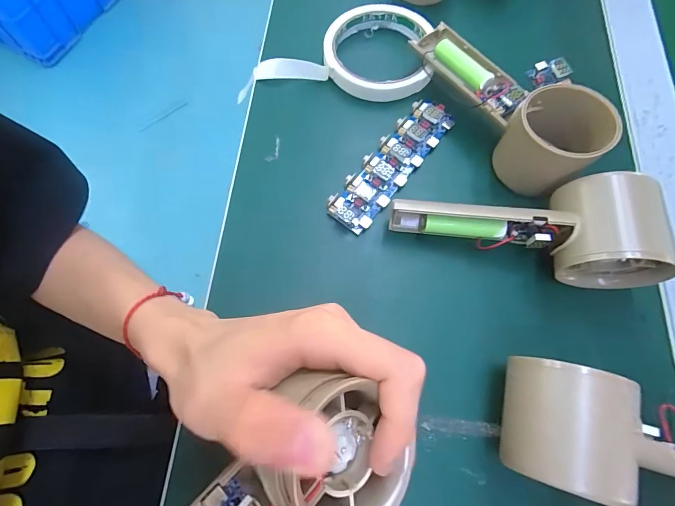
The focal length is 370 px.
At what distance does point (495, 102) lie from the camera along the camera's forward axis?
27.1 cm

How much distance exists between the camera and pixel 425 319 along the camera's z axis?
0.888 ft

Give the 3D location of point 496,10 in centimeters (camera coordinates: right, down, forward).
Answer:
(16.0, -24.7, 38.3)

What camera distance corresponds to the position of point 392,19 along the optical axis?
321 millimetres

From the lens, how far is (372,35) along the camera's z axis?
0.33 meters

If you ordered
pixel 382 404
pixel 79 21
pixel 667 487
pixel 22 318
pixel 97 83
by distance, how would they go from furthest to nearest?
pixel 97 83 → pixel 79 21 → pixel 22 318 → pixel 667 487 → pixel 382 404

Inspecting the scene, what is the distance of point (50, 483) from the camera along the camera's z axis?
0.29 meters

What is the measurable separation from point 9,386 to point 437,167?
0.36m

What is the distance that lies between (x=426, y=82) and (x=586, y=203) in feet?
0.49

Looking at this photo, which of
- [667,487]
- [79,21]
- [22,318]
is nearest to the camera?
[667,487]

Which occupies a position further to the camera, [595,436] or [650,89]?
[650,89]

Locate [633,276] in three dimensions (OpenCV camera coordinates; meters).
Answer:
(0.183, 0.014, 0.249)

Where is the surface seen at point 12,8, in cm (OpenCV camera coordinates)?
(-90.5, -68.0, 92.2)

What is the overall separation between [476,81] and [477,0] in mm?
167

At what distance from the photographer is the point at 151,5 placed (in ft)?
4.49

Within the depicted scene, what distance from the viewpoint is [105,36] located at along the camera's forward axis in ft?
3.85

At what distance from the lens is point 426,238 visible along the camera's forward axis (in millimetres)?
271

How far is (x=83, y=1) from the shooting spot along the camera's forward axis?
3.461ft

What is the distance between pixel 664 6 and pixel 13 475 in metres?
1.82

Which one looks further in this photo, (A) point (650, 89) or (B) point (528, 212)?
(A) point (650, 89)

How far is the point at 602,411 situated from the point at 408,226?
0.14 meters

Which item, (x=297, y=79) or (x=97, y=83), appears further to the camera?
(x=97, y=83)

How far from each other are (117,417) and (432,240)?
289 mm
